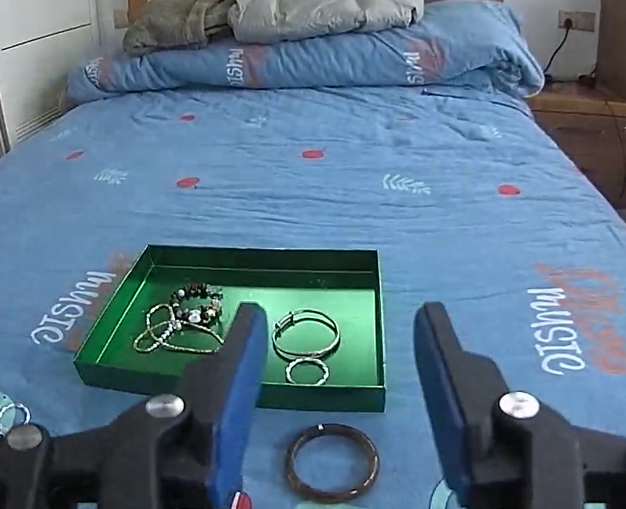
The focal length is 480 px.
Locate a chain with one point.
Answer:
(171, 338)

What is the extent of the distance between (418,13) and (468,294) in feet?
3.75

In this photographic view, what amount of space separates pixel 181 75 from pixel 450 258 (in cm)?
115.4

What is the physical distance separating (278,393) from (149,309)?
218 millimetres

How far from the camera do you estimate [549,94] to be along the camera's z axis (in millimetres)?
1499

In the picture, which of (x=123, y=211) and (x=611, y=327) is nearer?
(x=611, y=327)

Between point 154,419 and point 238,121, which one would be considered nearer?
point 154,419

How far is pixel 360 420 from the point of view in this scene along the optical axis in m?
0.41

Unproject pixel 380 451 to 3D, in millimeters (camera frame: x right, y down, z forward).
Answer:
(54, 167, 381)

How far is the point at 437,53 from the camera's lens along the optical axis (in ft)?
4.31

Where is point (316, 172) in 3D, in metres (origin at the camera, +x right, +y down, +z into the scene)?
(0.005, -0.149, 0.869)

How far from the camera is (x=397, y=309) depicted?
0.54m

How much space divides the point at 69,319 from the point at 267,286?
24.9cm

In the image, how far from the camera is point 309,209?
755 mm

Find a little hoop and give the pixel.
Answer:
(307, 371)

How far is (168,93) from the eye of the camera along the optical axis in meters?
1.46

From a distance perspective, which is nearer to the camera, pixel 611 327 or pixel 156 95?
pixel 611 327

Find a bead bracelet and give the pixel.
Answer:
(196, 302)

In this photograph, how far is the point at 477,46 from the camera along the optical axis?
129.1 cm

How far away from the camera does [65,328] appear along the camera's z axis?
0.52 meters
